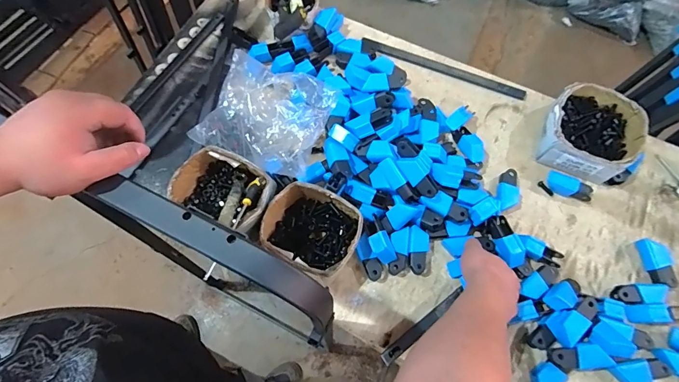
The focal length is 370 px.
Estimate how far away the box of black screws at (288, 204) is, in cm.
64.0
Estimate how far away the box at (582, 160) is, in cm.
73.8
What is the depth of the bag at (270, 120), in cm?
70.2
